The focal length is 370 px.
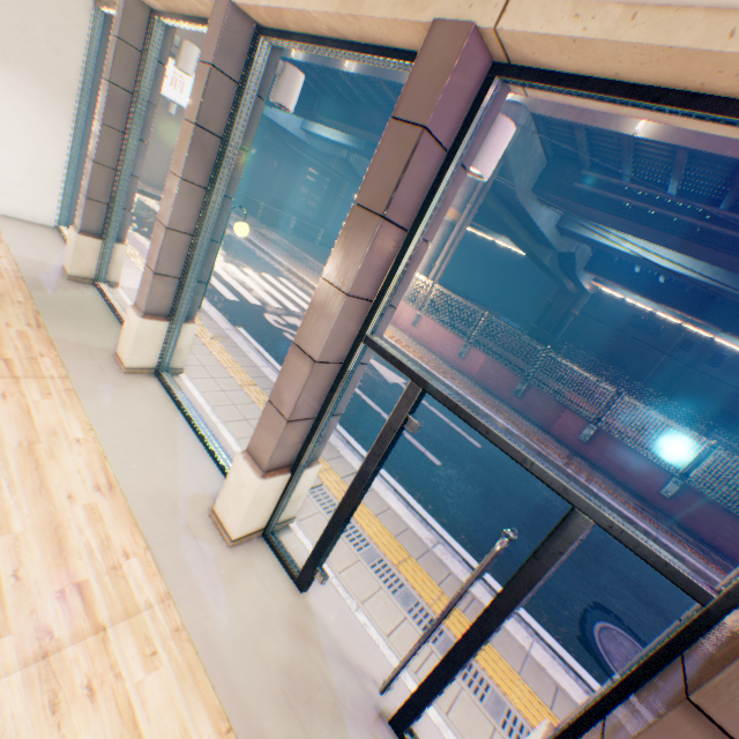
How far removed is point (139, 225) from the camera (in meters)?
11.9

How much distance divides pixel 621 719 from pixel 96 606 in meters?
3.20

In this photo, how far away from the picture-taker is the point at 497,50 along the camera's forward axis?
2.21 m

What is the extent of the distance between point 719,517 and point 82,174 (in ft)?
55.5

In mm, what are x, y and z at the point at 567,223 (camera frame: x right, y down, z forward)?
(11380, -8394, 21234)

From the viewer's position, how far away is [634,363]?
1794 inches

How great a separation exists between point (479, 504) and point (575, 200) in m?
15.5

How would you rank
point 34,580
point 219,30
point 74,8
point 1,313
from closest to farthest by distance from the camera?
point 34,580 < point 219,30 < point 1,313 < point 74,8

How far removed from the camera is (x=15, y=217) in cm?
752

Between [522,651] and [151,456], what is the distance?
4.40 meters

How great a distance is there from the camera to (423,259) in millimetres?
16094

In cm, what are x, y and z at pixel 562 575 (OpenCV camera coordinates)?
(303, 323, 579)

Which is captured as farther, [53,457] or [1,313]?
[1,313]

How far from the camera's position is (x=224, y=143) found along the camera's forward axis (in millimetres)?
4145

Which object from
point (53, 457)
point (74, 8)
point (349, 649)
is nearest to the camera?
point (349, 649)

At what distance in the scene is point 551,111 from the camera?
13656 mm

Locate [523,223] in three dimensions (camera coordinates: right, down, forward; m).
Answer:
(8.64, -8.18, 20.70)

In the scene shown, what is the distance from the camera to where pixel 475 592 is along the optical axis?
4.30 metres

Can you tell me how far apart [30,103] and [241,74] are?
595 centimetres

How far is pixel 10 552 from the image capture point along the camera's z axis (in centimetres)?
261

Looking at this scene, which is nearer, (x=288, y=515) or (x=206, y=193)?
(x=288, y=515)

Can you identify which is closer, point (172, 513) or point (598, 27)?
point (598, 27)

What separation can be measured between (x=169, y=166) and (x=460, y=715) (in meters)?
21.8
